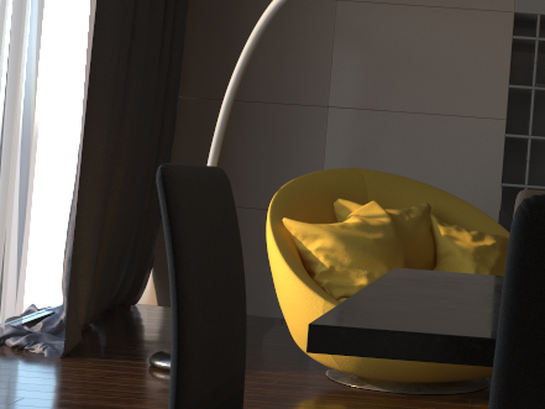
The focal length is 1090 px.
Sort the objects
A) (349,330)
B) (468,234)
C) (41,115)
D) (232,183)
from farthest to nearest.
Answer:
1. (232,183)
2. (41,115)
3. (468,234)
4. (349,330)

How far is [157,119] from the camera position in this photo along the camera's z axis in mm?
6970

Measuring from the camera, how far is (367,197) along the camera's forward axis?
18.8ft

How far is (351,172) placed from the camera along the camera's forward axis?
574 centimetres

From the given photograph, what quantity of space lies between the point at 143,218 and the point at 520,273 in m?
6.10

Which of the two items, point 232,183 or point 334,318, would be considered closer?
point 334,318

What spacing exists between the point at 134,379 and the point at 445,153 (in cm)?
278

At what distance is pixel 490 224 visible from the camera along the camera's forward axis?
19.0 feet

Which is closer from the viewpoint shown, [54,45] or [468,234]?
[468,234]

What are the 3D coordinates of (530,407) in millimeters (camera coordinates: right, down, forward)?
(252, 202, 1059)

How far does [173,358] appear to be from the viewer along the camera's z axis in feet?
6.24

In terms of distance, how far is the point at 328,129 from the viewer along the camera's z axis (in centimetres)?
712

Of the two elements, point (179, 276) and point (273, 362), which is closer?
point (179, 276)

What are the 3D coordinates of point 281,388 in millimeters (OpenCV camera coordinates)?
(44, 814, 4949)

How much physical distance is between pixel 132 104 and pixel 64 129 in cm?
56

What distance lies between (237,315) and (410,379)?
9.21ft

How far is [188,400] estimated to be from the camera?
1.91 meters

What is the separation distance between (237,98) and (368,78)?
0.89 meters

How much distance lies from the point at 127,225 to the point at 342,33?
1.80 metres

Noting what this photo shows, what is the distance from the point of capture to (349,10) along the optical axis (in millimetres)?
7075

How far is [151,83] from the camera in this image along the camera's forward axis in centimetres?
669

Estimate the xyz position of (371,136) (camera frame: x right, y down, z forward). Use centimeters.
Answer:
(63, -44, 706)

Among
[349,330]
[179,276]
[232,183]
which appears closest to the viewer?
[349,330]
